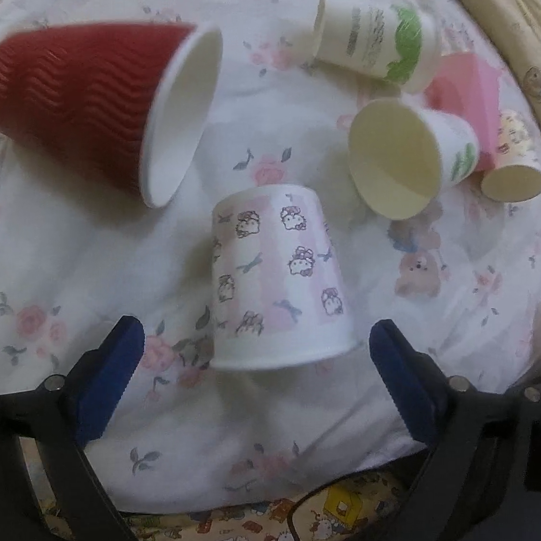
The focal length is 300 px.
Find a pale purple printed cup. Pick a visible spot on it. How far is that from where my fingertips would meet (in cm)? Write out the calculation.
Where the fingertips would meet: pixel (255, 317), depth ≈ 13.1 cm
Pale purple printed cup: pixel (279, 303), depth ≈ 10.6 cm
Ahead = object depth - fingertip depth = 10.6 - 13.1 = -2.5 cm
Right of the fingertips ≈ 0.9 cm
Down from the fingertips ≈ -1.2 cm
Total distance = √(ahead² + right² + down²) = √((-2.5)² + 0.9² + (-1.2)²) = 2.9 cm
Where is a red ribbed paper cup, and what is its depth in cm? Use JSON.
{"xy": [115, 101], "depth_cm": 8.4}
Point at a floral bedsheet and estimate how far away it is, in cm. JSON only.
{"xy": [27, 259], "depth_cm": 12.6}
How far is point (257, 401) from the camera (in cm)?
15.1
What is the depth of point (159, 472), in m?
0.125
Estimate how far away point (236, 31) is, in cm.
17.7
